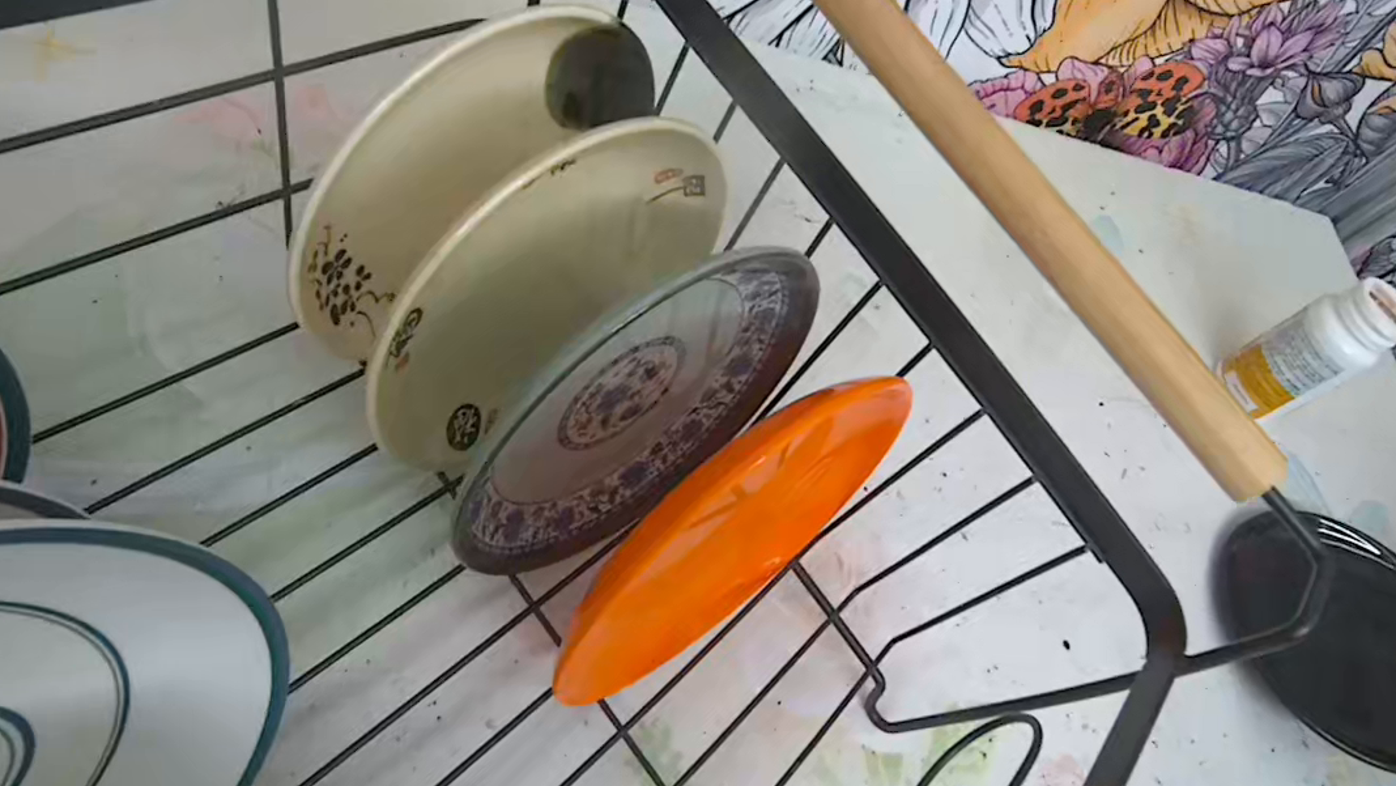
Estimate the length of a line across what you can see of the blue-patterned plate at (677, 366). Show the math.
Real size ≈ 14.4 cm
Edge pixels: (458, 557), (805, 257)
Size in pixels = √((805 - 458)² + (557 - 257)²) = 459 px
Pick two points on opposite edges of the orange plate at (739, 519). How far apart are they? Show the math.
Real size ≈ 13.6 cm
Edge pixels: (554, 689), (892, 378)
Size in pixels = √((892 - 554)² + (689 - 378)²) = 459 px
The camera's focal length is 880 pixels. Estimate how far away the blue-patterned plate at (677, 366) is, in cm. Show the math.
Distance from the camera = focal length · real size / size in pixels = 880 · 14.4 / 459 = 27.6 cm
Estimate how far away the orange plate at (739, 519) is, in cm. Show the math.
Distance from the camera = focal length · real size / size in pixels = 880 · 13.6 / 459 = 26.1 cm
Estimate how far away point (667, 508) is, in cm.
24.5
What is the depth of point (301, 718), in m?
0.29
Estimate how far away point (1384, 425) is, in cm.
67.0
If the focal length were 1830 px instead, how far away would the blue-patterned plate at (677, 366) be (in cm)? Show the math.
Distance from the camera = focal length · real size / size in pixels = 1830 · 14.4 / 459 = 57.4 cm
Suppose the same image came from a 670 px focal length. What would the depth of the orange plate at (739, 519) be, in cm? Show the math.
Distance from the camera = focal length · real size / size in pixels = 670 · 13.6 / 459 = 19.9 cm
